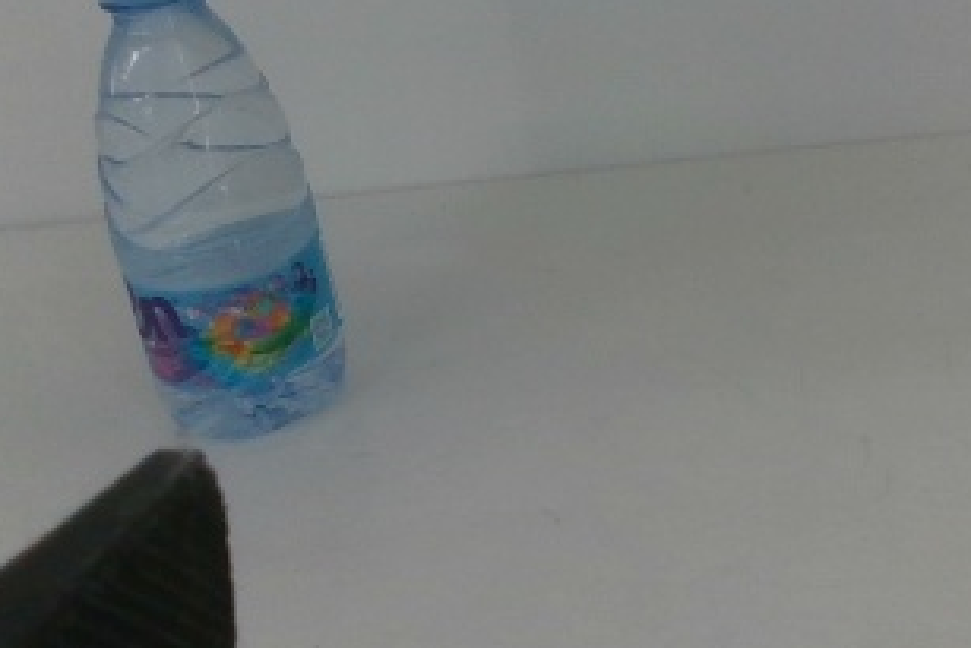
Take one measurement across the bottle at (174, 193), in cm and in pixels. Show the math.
True size ≈ 6.3 cm
Edges: (106, 214), (299, 155)
Apparent size = sqrt((299 - 106)^2 + (214 - 155)^2) = 202 px
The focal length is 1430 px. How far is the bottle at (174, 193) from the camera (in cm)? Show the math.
Depth = focal length * true size / apparent size = 1430 * 6.3 / 202 = 44.6 cm
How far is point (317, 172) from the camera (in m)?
0.660
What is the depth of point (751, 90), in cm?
63.8
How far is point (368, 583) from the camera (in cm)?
40.4
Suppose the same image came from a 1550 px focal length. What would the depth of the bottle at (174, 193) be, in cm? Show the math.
Depth = focal length * true size / apparent size = 1550 * 6.3 / 202 = 48.3 cm
